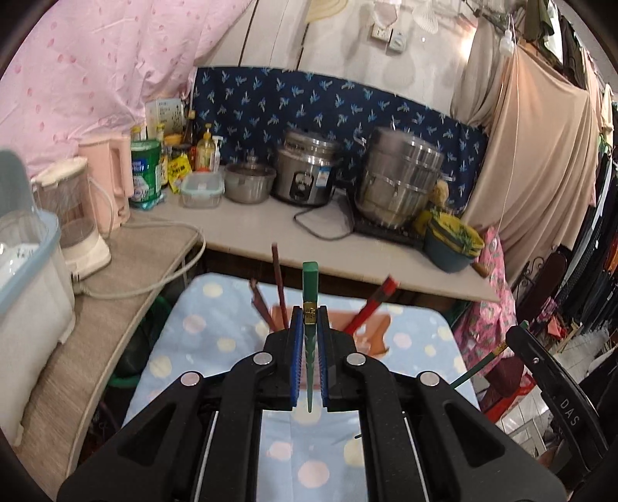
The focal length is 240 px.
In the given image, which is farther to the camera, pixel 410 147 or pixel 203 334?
pixel 410 147

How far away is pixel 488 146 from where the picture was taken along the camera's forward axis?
819 millimetres

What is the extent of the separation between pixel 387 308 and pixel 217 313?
1.339 ft

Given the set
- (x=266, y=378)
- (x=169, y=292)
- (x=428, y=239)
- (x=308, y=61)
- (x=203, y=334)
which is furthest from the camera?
(x=308, y=61)

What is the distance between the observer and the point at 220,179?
76.7 centimetres

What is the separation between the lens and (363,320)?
1.096 ft

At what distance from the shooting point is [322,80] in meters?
0.815

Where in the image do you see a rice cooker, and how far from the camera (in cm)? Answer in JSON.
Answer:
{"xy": [307, 170], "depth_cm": 77.5}

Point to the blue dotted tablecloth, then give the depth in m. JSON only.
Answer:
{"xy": [216, 321], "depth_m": 0.436}

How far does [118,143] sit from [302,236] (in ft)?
1.870

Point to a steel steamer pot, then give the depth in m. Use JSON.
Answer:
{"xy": [398, 178], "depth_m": 0.689}

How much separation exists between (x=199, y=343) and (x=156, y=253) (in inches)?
8.94

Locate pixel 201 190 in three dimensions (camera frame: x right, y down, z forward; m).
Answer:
(-0.338, -0.185, 0.668)

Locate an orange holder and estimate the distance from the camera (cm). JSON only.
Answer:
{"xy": [371, 332], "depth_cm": 37.7}

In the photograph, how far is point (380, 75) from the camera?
0.870 metres

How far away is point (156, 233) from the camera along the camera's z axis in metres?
0.507

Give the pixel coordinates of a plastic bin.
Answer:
(27, 270)

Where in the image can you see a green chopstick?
(309, 286)

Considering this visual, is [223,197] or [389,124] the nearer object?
[223,197]

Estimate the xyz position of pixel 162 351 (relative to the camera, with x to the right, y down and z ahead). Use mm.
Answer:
(-266, 183, 341)

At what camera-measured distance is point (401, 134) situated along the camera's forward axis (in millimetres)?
643

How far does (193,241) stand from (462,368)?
727 mm

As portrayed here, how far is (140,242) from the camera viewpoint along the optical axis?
0.464 meters
